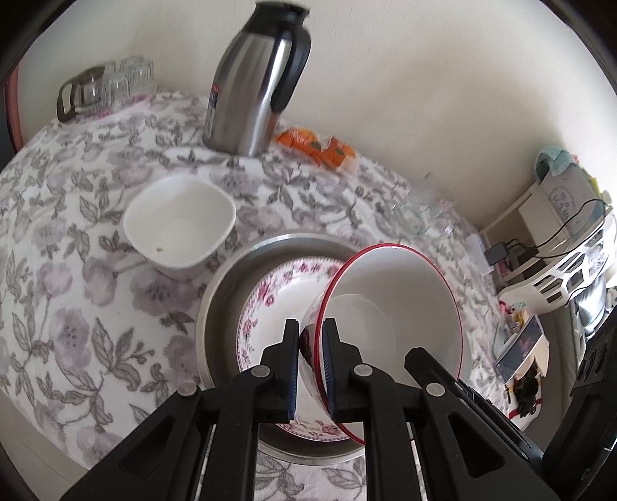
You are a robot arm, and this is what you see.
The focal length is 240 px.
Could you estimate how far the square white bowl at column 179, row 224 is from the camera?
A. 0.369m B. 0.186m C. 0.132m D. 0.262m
D
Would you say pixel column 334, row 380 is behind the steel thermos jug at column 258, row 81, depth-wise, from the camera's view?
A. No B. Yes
A
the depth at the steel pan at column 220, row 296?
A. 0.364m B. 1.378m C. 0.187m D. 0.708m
C
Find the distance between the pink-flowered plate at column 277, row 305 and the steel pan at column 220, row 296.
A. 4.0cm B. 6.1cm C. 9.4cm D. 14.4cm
B
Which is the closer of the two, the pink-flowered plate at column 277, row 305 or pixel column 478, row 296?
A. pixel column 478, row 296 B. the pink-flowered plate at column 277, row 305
B
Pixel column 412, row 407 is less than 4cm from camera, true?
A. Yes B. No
B
